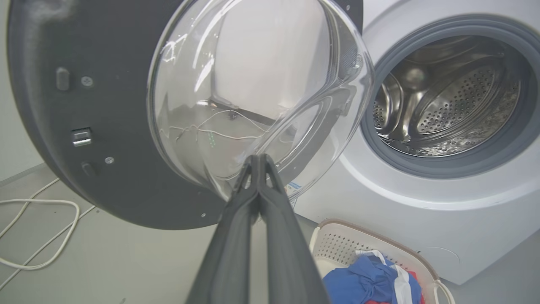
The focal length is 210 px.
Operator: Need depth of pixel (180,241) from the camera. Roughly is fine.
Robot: 60 centimeters
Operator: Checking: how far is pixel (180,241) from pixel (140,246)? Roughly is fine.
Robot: 11 centimeters
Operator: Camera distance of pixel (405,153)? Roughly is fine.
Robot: 51 centimeters
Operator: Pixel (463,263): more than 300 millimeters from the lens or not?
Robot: yes
